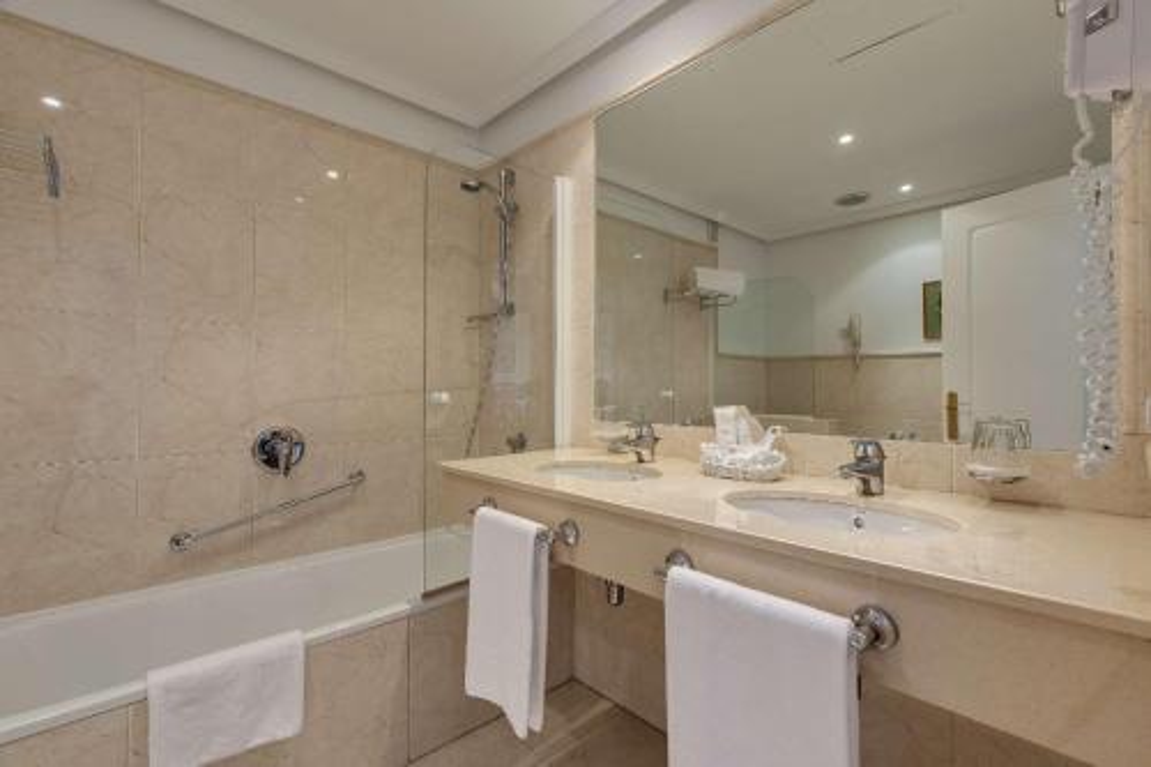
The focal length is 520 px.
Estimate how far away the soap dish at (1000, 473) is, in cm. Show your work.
Edges: (966, 471), (1028, 477)
Physical size ≈ 12.6 cm
Size in pixels = √((1028 - 966)² + (477 - 471)²) = 62 px
Distance = focal length · physical size / size in pixels = 520 · 12.6 / 62 = 105.7 cm
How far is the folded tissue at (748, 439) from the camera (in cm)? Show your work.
Edges: (699, 458), (788, 459)
Physical size ≈ 24.2 cm
Size in pixels = √((788 - 699)² + (459 - 458)²) = 89 px
Distance = focal length · physical size / size in pixels = 520 · 24.2 / 89 = 141.4 cm
